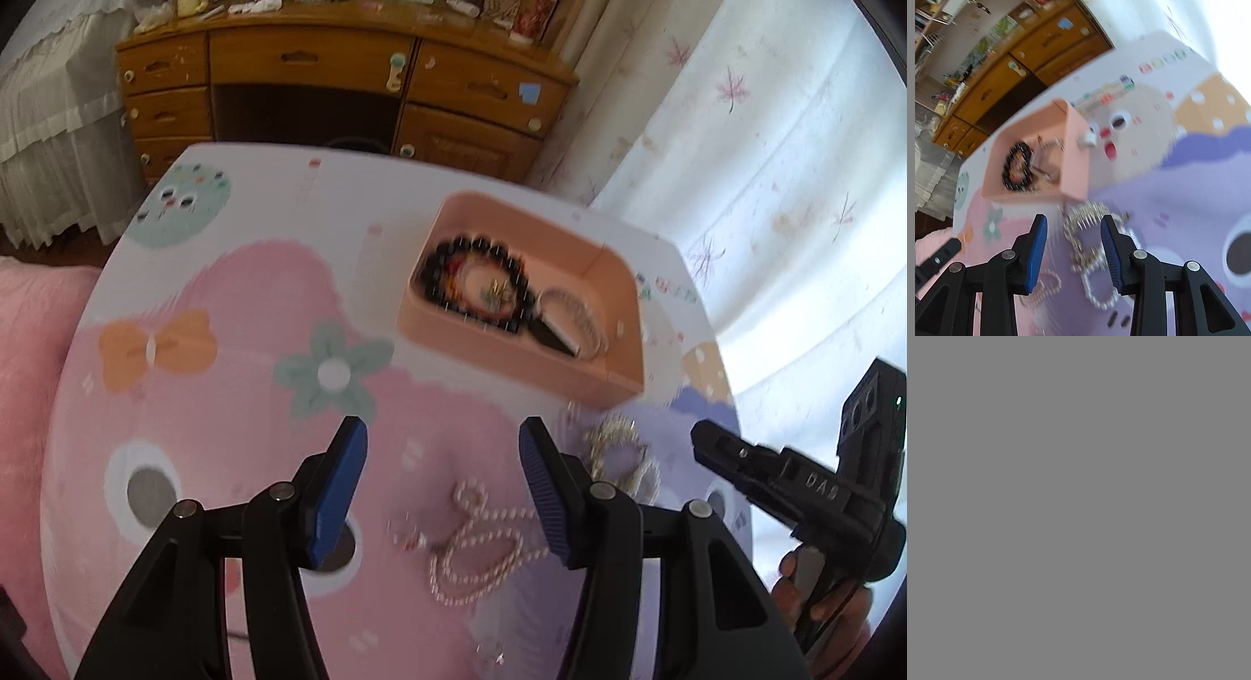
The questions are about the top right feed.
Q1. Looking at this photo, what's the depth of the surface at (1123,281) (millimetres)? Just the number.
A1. 61

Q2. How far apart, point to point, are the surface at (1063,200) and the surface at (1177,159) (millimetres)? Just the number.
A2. 139

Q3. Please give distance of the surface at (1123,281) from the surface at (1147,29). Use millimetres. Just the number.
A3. 434

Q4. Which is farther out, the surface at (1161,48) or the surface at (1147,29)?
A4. surface at (1147,29)

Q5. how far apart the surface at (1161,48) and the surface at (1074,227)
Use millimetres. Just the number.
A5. 303

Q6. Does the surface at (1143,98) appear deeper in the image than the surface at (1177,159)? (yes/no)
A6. Yes

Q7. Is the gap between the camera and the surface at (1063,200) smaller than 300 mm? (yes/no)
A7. Yes

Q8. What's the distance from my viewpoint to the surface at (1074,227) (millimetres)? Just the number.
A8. 192

